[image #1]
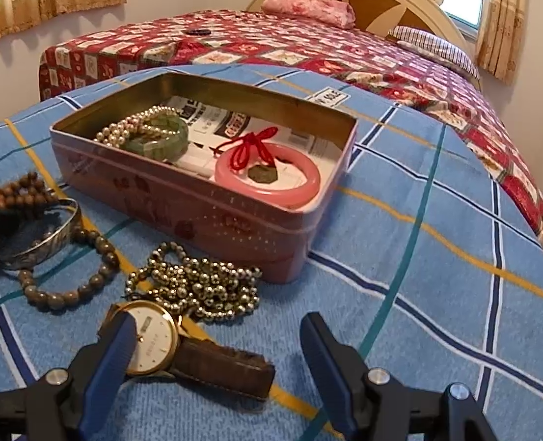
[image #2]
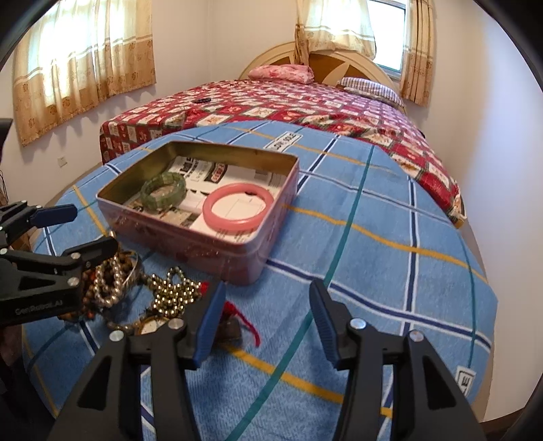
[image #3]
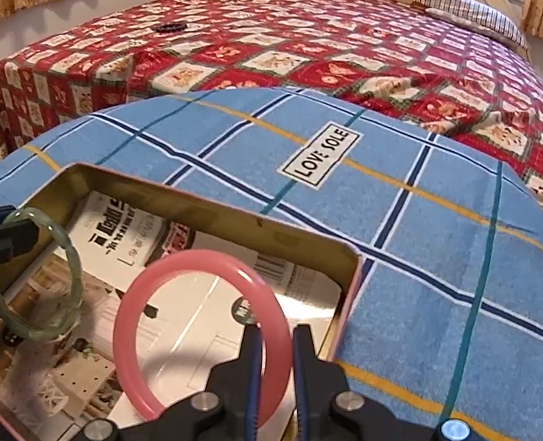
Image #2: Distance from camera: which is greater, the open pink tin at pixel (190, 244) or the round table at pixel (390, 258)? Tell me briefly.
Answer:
The round table, by depth.
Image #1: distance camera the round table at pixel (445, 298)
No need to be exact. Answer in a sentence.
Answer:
The depth is 16 centimeters.
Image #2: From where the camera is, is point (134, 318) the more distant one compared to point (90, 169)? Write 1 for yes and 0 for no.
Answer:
0
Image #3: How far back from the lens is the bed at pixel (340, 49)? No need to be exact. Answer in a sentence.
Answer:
The depth is 57 centimeters.
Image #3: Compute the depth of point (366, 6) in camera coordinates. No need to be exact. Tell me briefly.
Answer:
Approximately 133 centimeters.
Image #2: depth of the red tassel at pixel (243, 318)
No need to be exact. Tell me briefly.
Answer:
Roughly 14 centimeters.
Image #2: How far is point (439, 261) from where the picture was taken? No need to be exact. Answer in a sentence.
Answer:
I'd say 16 centimeters.
